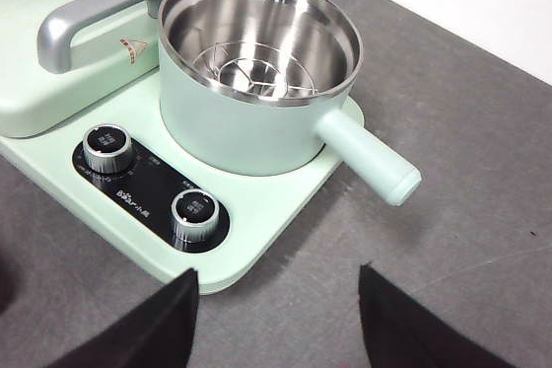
the steel handle at (74, 16) distance (gripper tips) (m)	0.289
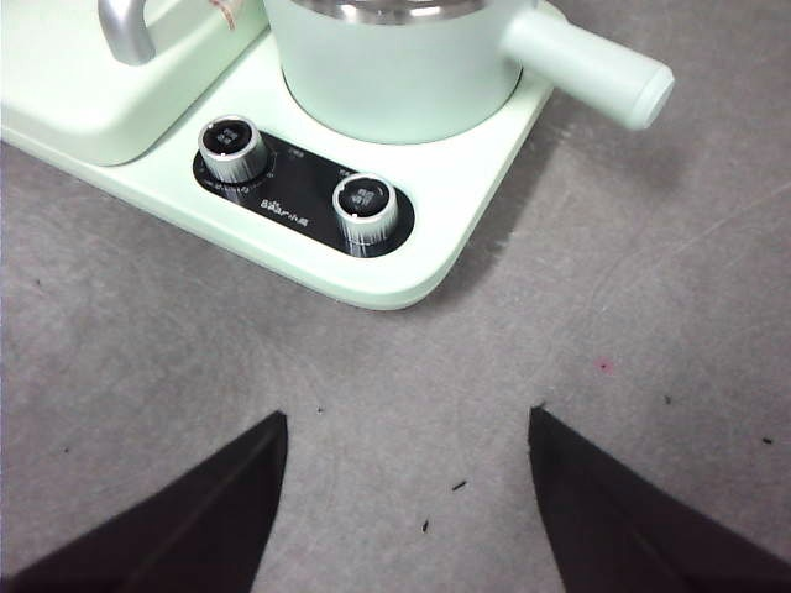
the pot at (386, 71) distance (gripper tips) (m)	0.212
